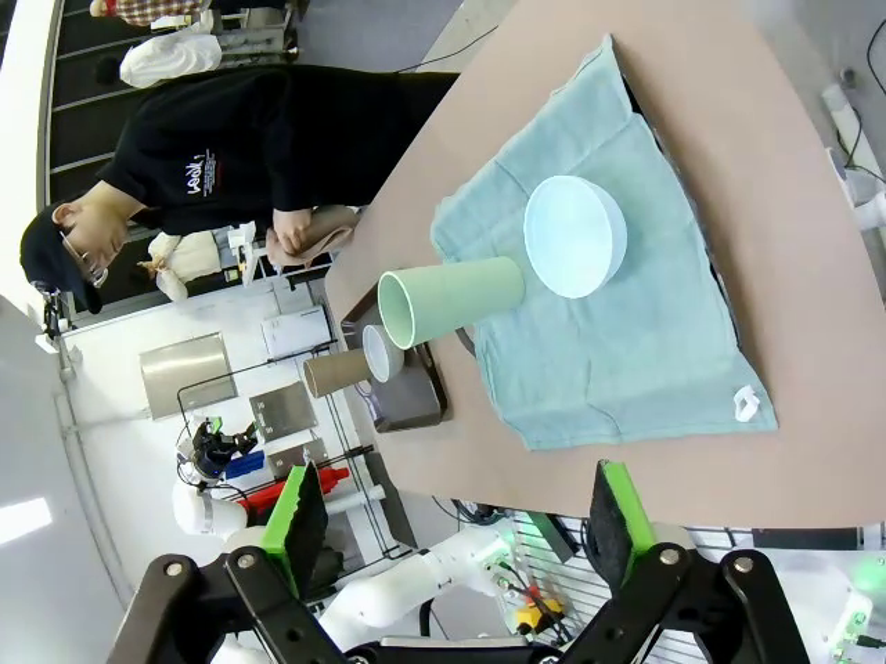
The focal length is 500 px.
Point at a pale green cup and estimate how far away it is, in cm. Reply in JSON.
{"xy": [425, 303], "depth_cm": 51.9}
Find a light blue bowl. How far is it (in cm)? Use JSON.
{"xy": [573, 224], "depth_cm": 44.9}
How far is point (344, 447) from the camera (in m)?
5.114
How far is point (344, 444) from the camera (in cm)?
512.8
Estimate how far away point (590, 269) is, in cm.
43.7
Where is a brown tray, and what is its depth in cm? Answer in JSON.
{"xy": [407, 401], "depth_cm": 101.8}
